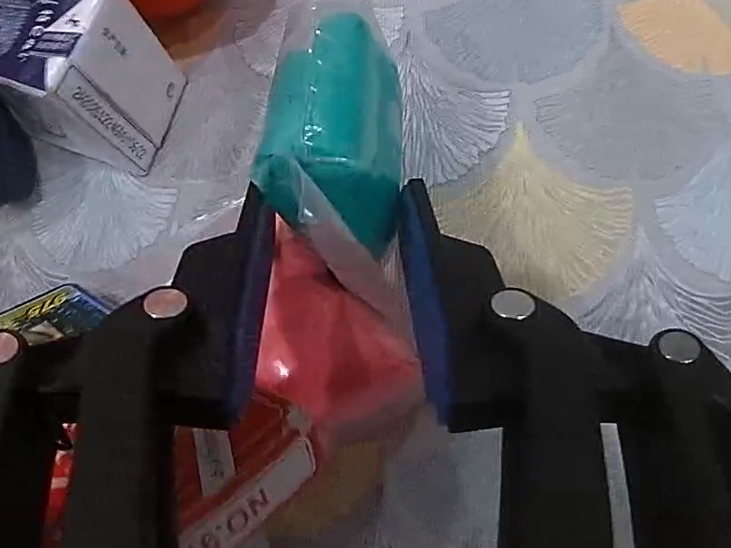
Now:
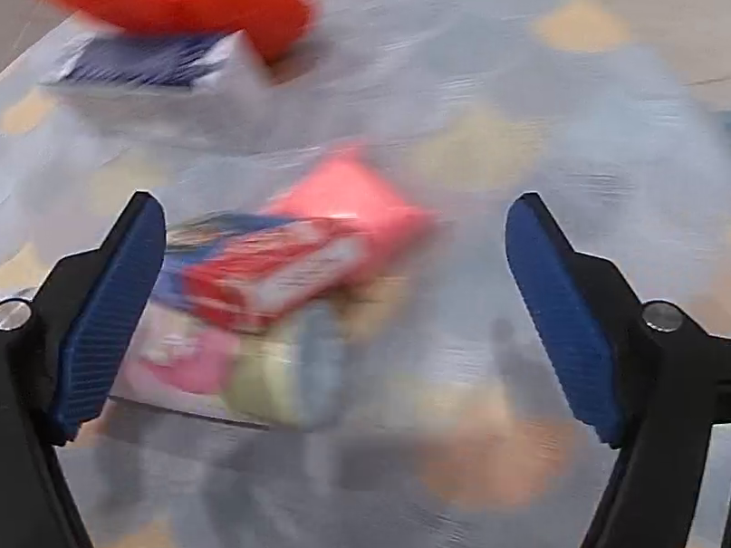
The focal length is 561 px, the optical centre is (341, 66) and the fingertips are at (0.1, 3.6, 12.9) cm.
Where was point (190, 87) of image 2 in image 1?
[29, 72]
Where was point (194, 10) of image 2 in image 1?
out of view
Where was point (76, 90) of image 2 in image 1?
out of view
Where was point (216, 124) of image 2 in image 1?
[81, 126]
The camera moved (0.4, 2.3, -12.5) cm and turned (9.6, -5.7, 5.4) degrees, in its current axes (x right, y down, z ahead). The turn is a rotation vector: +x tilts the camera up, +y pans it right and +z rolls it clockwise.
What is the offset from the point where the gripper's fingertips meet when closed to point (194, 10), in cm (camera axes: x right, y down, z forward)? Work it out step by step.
Same point in image 1: out of view, so can't triangulate
Depth by eye ~ 26.8 cm
Right of the camera ~ -7.2 cm
Down from the camera ~ -2.7 cm
From the fingertips = (right, down, depth) - fingertips = (-7.2, -2.7, 26.8) - (0.1, 3.6, 12.9) = (-7.3, -6.3, 13.9) cm
Between the fingers? no
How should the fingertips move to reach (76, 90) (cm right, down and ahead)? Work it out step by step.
Same point in image 1: out of view, so can't triangulate
Depth by eye ~ 29.3 cm
Right of the camera ~ -15.0 cm
Down from the camera ~ 1.4 cm
From the fingertips = (right, down, depth) - fingertips = (-15.0, 1.4, 29.3) - (0.1, 3.6, 12.9) = (-15.1, -2.2, 16.4) cm
Between the fingers? no
